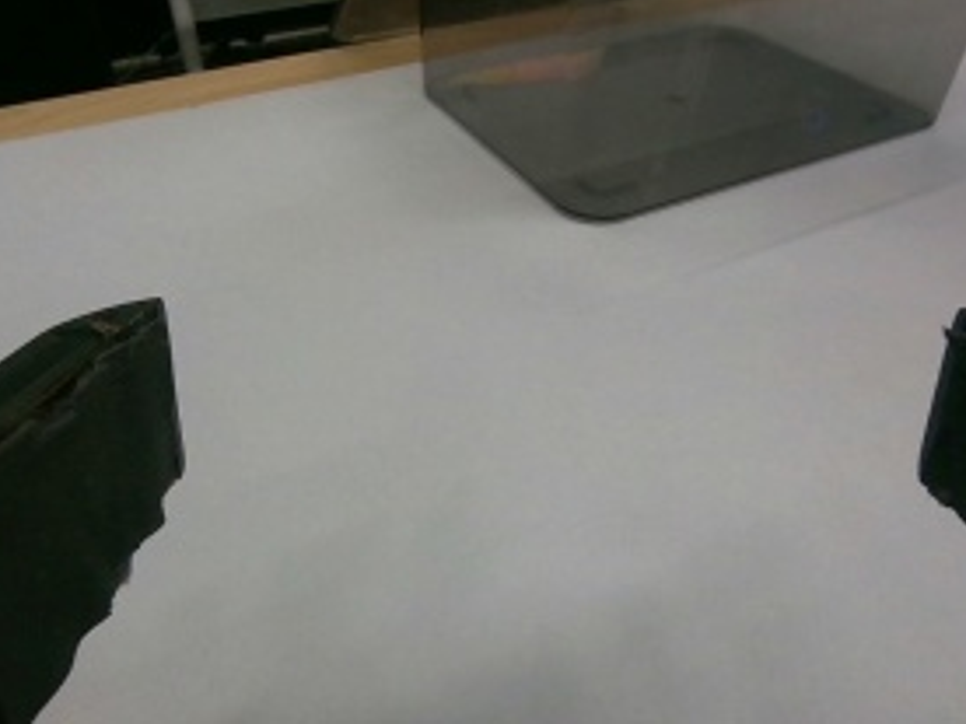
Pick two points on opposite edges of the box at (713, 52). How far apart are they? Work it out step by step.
True size ≈ 25.0 cm
Edges: (425, 52), (960, 52)
Apparent size = 960 − 425 = 535 px
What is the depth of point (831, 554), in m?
0.189
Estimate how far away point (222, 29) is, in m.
1.619
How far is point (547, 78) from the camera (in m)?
0.290
